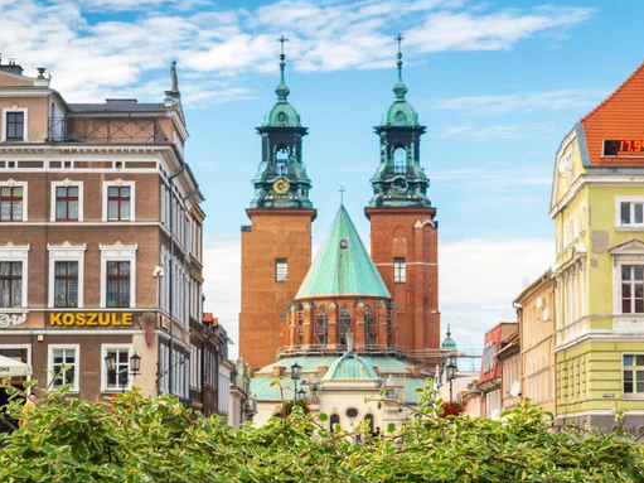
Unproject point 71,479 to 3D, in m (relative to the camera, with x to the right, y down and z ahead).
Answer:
(-1.21, 1.15, 7.50)

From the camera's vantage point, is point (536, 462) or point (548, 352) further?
point (548, 352)

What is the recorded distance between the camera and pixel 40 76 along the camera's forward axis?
54047mm

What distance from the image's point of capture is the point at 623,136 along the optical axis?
54.8m

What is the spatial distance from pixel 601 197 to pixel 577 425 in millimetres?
44880

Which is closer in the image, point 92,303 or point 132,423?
point 132,423

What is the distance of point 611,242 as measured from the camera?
5392 centimetres

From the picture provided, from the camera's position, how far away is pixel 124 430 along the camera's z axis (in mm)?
8573

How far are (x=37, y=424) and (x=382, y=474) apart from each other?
1969 mm

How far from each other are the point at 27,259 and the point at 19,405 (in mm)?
46751

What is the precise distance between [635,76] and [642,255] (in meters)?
7.41

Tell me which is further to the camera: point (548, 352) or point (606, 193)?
point (548, 352)

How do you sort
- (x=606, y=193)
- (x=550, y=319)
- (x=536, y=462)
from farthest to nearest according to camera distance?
(x=550, y=319) → (x=606, y=193) → (x=536, y=462)

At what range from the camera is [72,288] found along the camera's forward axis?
54297mm

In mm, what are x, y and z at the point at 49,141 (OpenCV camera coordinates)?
(-9493, -3472, 54079)

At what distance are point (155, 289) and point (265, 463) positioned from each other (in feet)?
150

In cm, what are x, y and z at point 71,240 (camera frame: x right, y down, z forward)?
(-884, -4, 5464)

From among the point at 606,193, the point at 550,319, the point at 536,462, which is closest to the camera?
the point at 536,462

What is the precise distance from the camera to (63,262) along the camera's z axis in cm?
5461

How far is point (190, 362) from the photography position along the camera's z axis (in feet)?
223

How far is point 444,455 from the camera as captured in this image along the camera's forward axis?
874 centimetres

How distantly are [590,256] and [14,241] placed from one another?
20.2 meters

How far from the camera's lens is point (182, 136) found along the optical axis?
6320cm
